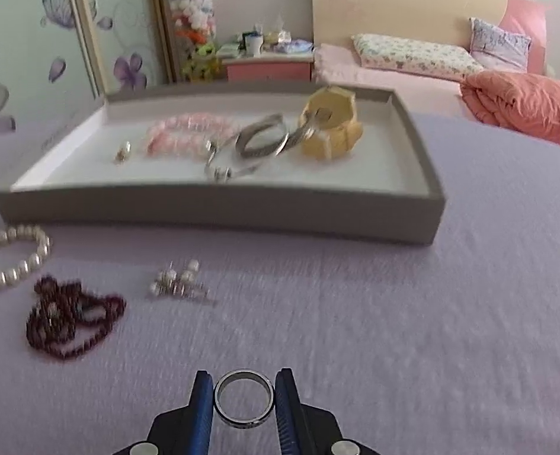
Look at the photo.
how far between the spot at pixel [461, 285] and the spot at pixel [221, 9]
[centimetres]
Just about 221.8cm.
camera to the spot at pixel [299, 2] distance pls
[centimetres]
Maybe 184.6cm.
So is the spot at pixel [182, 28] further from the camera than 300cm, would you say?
No
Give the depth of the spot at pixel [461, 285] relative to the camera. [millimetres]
189mm from the camera.
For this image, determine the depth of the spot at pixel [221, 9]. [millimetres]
It's roughly 1897mm from the lens.
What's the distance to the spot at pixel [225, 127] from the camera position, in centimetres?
Maybe 32.4cm.
